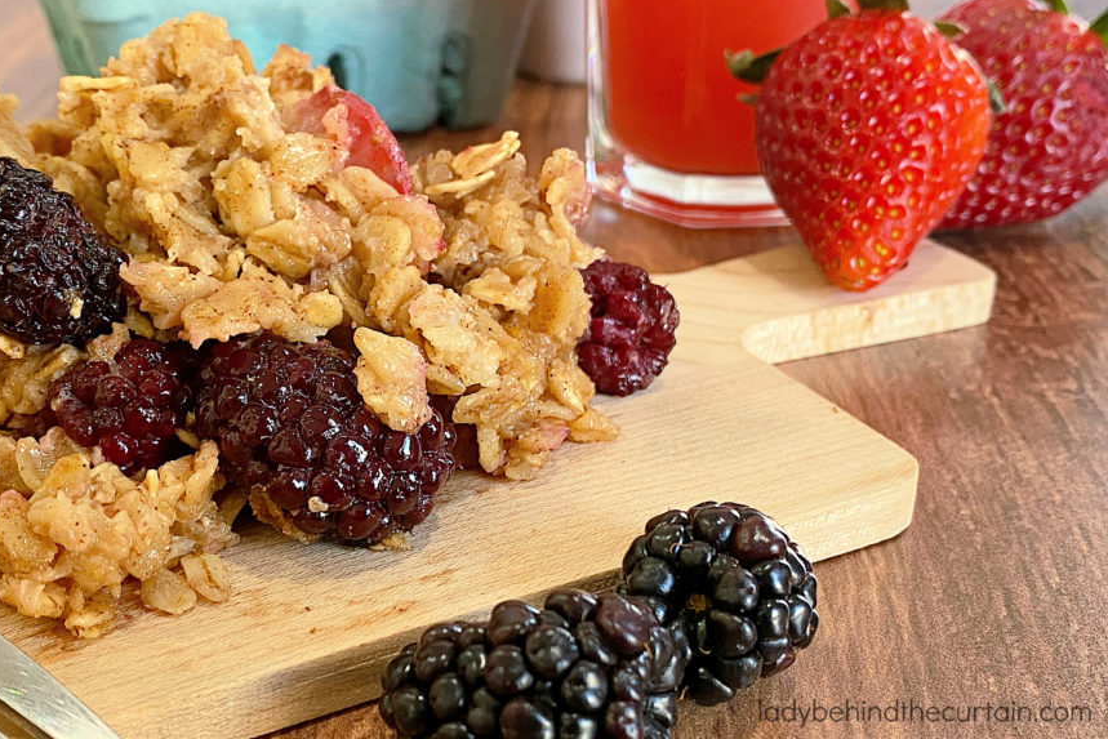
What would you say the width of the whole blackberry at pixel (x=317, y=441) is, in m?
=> 0.018 meters
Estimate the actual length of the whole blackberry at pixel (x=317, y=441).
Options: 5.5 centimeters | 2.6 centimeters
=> 2.6 centimeters
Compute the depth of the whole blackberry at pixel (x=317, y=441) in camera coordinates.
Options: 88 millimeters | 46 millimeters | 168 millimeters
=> 168 millimeters
